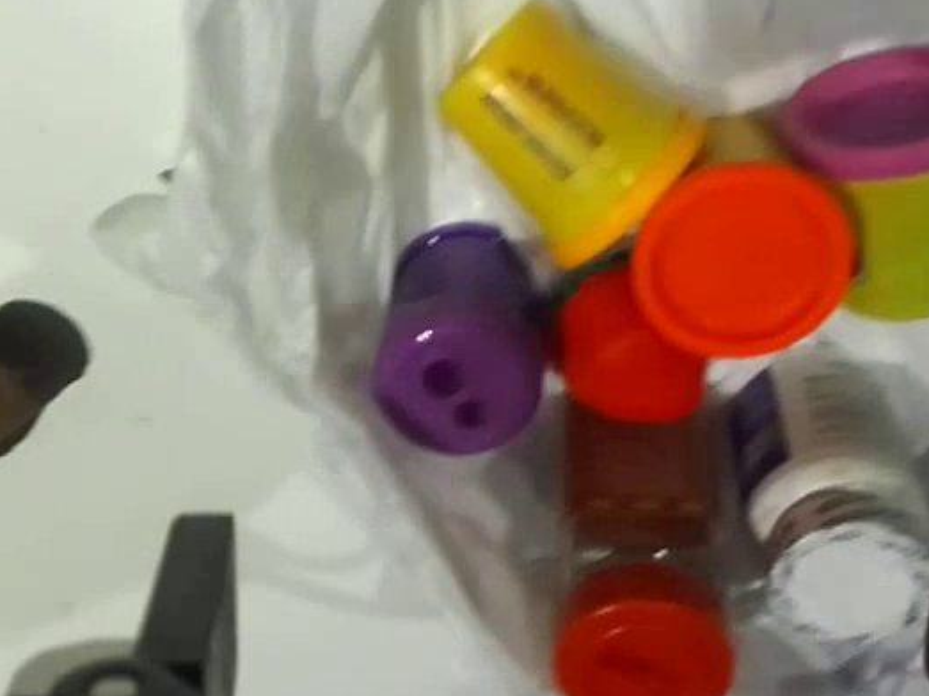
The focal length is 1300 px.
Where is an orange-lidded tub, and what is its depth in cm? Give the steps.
Location: (743, 258)
Edges: (631, 261), (857, 261)
Size in pixels = 857 − 631 = 226 px
Physical size ≈ 5.3 cm
Depth = focal length × physical size / size in pixels = 1300 × 5.3 / 226 = 30.5 cm
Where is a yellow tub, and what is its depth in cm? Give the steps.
Location: (558, 125)
Edges: (465, 60), (650, 210)
Size in pixels = √((650 − 465)² + (210 − 60)²) = 238 px
Physical size ≈ 5.8 cm
Depth = focal length × physical size / size in pixels = 1300 × 5.8 / 238 = 31.7 cm
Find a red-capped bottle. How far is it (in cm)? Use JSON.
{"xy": [643, 650], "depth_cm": 31.5}
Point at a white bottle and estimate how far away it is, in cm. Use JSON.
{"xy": [844, 517], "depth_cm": 32.1}
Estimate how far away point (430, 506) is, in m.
0.348
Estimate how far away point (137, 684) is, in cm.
11.6
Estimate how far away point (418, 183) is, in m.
0.372
